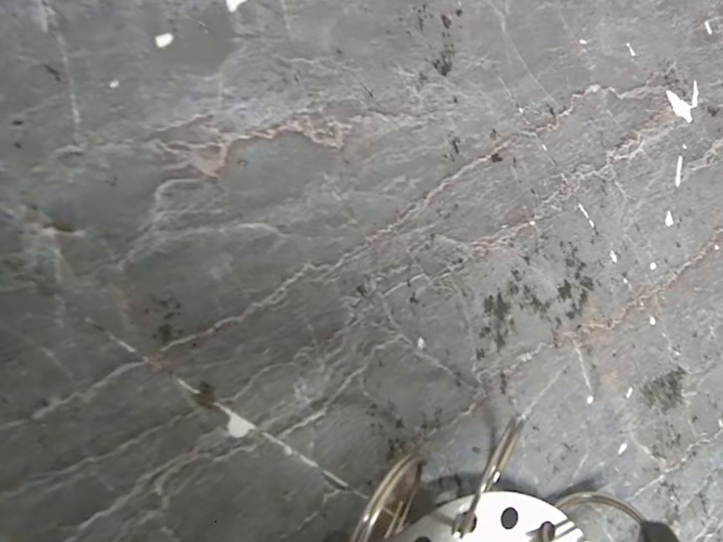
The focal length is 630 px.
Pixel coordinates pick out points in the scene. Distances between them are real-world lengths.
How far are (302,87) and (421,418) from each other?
68mm

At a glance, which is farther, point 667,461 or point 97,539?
point 667,461

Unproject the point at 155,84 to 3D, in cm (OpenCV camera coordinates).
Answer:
(-3.7, -3.3, 12.6)

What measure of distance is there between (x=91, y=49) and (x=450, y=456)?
0.10m

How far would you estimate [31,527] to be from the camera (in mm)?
117

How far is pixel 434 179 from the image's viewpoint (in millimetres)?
135

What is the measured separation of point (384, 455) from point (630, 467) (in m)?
0.06

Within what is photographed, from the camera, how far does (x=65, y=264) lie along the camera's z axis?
0.12m

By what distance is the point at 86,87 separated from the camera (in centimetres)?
12.4

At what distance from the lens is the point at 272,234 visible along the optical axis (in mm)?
128

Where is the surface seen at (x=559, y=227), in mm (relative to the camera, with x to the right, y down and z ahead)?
(47, -10, 140)

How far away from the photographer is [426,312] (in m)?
0.13

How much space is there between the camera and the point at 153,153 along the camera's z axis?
125 millimetres

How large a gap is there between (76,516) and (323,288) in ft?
0.17

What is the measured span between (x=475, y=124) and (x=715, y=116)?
72 millimetres

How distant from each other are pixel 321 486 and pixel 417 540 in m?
0.02

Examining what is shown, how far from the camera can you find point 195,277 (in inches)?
4.90

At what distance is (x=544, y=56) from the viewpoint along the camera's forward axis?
0.14m

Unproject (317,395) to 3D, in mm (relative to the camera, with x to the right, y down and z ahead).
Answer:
(-7, 22, 127)
